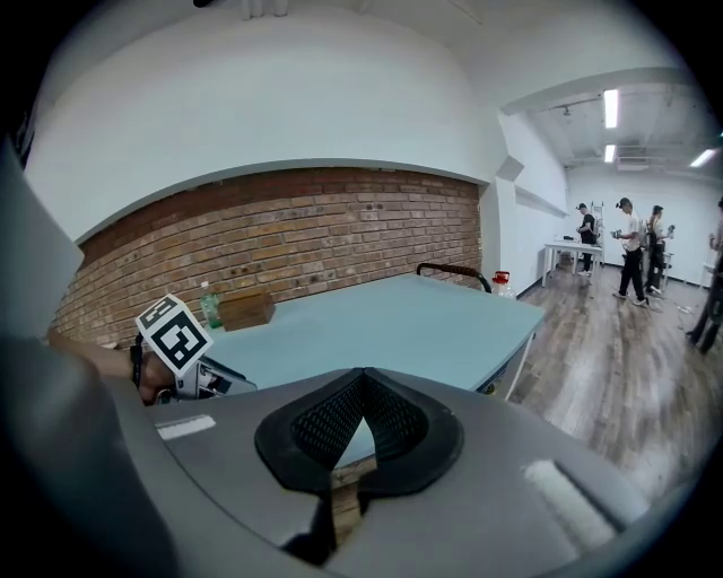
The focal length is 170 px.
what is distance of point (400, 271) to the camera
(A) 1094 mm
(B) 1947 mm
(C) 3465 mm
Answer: A
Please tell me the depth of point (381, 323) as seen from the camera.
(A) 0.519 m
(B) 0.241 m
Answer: A
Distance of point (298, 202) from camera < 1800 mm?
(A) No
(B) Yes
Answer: B
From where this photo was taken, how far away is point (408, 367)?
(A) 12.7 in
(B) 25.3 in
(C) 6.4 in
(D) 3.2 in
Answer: A
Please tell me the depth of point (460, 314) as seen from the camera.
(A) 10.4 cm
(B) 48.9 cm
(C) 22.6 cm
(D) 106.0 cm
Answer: B
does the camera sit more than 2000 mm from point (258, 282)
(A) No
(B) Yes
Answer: A
